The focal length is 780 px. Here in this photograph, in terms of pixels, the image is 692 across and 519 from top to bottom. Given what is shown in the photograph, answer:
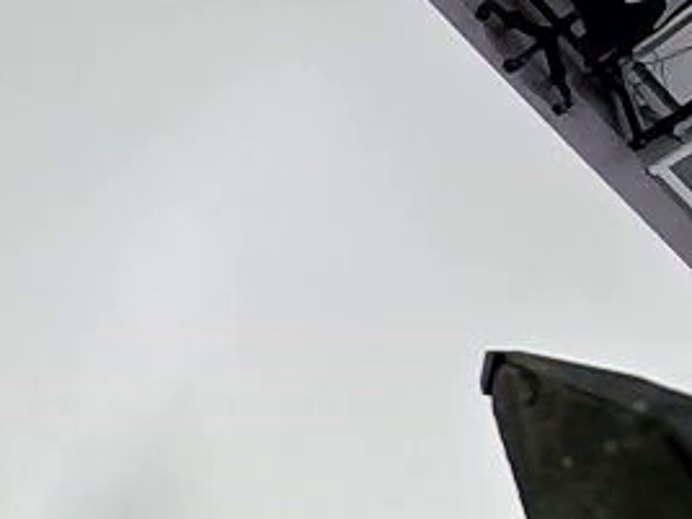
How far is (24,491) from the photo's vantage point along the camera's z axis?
109 millimetres

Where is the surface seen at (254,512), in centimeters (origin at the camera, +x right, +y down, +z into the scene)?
(-1.7, 4.7, 14.2)

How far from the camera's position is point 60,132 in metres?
0.160

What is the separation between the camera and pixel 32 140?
0.153 meters

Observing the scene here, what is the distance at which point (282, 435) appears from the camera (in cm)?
15.8

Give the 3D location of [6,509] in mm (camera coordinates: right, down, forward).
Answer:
(-48, 36, 105)

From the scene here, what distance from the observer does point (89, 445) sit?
12.4 cm

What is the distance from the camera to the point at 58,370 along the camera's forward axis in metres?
0.128

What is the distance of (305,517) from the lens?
0.150 m

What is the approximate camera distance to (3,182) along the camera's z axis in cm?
14.2

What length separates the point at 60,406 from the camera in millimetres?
124
